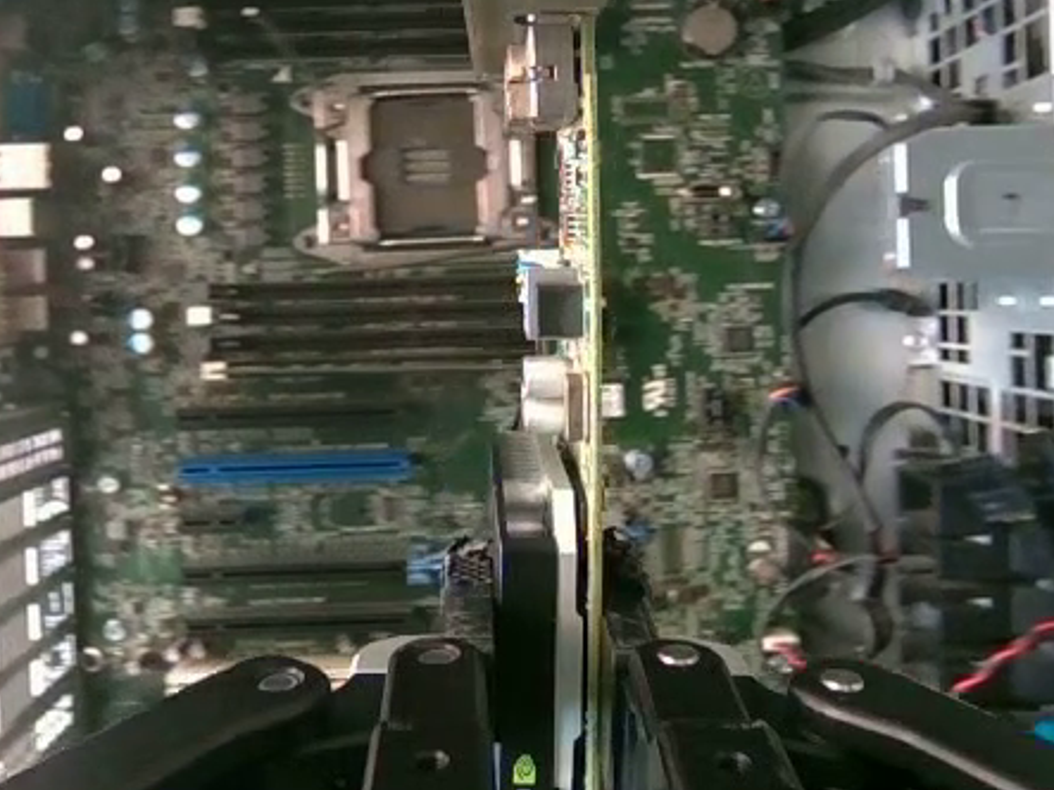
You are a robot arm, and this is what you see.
Counting items across the picture from one side, which side, left or right, should you count from for the silver bracket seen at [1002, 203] to be counted after the CPU socket?

left

Pushing it away from the image centre, which direction does the silver bracket go: right or left?

right

